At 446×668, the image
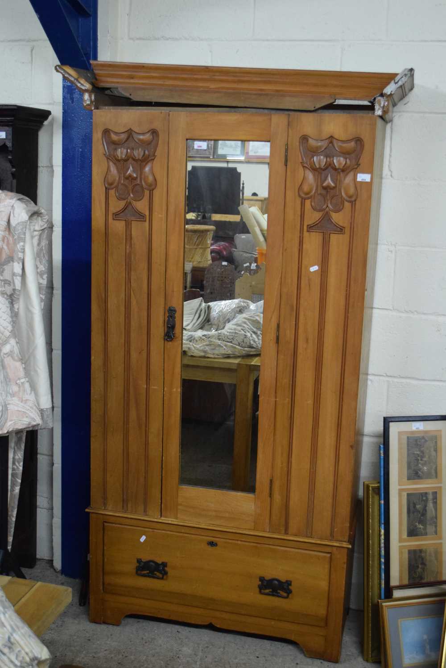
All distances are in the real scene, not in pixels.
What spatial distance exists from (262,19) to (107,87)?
67 centimetres

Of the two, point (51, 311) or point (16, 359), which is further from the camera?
point (51, 311)

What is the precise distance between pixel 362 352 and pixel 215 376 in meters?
0.49

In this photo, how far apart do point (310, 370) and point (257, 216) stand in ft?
1.69

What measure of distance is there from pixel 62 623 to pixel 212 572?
0.62 metres

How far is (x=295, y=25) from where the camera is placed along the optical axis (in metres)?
2.38

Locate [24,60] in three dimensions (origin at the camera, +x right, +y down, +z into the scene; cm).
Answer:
(-77, -106, 262)

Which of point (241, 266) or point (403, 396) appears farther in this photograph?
point (403, 396)

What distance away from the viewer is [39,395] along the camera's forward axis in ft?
7.10

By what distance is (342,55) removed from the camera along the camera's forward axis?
2.37m

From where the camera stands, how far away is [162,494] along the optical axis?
234cm

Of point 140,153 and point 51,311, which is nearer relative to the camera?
point 140,153

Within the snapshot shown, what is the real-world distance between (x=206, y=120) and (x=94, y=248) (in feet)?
1.83

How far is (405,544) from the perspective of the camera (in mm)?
2359

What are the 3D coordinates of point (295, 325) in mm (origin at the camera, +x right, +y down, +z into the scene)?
(231, -26, 2152)

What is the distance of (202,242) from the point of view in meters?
2.15

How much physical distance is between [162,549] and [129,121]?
146cm

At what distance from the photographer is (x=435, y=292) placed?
2.43 meters

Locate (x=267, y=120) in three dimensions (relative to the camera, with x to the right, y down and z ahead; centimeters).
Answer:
(14, -65, 206)

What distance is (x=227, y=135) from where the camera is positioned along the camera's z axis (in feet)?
6.85

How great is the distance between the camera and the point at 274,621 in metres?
2.35
